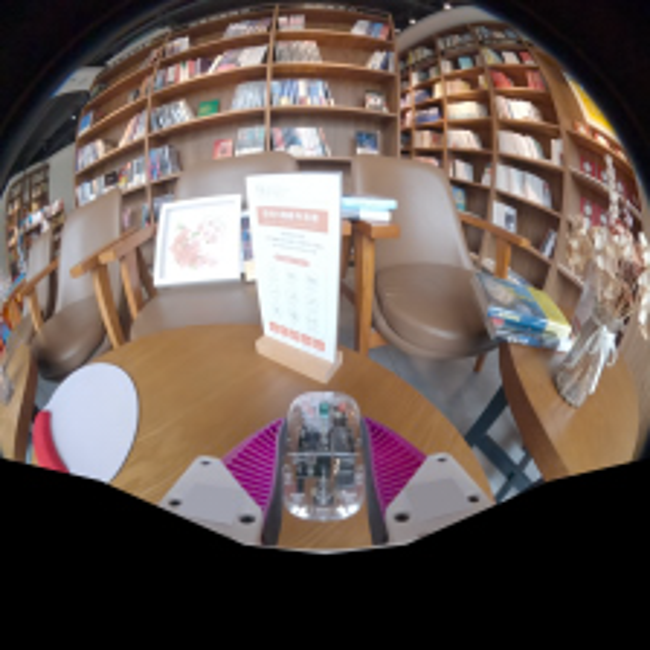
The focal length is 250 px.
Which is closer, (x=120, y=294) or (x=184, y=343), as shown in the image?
(x=184, y=343)

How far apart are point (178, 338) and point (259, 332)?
0.14 metres

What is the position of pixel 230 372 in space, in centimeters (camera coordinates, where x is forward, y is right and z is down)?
(30.0, -11.9, 6.1)

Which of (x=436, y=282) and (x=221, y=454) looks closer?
(x=221, y=454)

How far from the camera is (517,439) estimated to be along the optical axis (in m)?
0.70

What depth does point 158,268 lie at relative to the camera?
67.4cm

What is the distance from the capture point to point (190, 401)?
25.6 cm

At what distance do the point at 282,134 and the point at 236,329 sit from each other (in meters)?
1.54

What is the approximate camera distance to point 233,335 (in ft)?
1.19

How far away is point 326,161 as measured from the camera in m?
1.60

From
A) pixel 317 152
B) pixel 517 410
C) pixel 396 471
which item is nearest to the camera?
pixel 396 471

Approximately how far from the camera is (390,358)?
1.14m

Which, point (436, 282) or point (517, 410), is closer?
point (517, 410)

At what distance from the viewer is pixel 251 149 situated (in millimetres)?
1310

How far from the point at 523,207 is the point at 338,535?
2551 mm

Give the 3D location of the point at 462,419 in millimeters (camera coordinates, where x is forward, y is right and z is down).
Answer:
(845, 542, 376)

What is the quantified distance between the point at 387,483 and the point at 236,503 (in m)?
0.06

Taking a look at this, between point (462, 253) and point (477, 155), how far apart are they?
196.7 cm

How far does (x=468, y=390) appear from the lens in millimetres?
964

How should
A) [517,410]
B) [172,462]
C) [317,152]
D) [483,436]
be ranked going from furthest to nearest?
1. [317,152]
2. [483,436]
3. [517,410]
4. [172,462]

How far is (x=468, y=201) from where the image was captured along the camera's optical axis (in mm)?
2274

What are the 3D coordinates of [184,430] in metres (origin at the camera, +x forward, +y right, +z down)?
(0.223, -0.151, 0.114)

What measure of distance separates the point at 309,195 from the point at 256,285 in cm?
54.1
